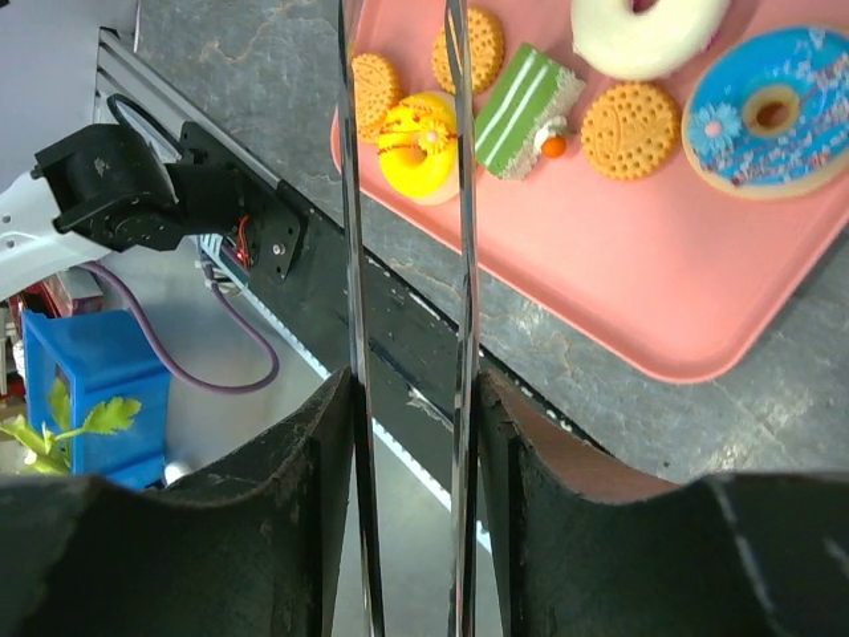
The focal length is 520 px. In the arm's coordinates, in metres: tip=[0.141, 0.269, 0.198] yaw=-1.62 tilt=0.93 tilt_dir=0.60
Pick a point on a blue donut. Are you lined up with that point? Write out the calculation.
Blue donut: pixel (764, 125)
Where the gripper would land if lowered vertically: (621, 300)
Error right in the image ≈ 0.063 m
Error up in the image ≈ 0.083 m
Image right, in the arm's axes = (cos(yaw), sin(yaw)) = (cos(-1.62), sin(-1.62)) = (-0.049, -0.999)
Image up, in the arm's axes = (-sin(yaw), cos(yaw)) = (0.999, -0.049)
Move = error right * image right + error up * image up = 0.063 * (-0.049, -0.999) + 0.083 * (0.999, -0.049) = (0.080, -0.067) m
New position = tip + move = (0.141, 0.269) + (0.080, -0.067) = (0.221, 0.202) m
Distance to move = sqrt(0.080^2 + (-0.067)^2) = 0.104 m
Lined up (within 0.02 m)? 0.104 >= 0.02, so no
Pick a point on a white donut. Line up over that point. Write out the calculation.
White donut: pixel (629, 45)
Where the gripper would land if lowered vertically: (621, 300)
Error right in the image ≈ 0.007 m
Error up in the image ≈ 0.123 m
Image right, in the arm's axes = (cos(yaw), sin(yaw)) = (cos(-1.62), sin(-1.62)) = (-0.049, -0.999)
Image up, in the arm's axes = (-sin(yaw), cos(yaw)) = (0.999, -0.049)
Move = error right * image right + error up * image up = 0.007 * (-0.049, -0.999) + 0.123 * (0.999, -0.049) = (0.123, -0.013) m
New position = tip + move = (0.141, 0.269) + (0.123, -0.013) = (0.264, 0.256) m
Distance to move = sqrt(0.123^2 + (-0.013)^2) = 0.124 m
Lined up before moving (within 0.02 m)? 0.124 >= 0.02, so no
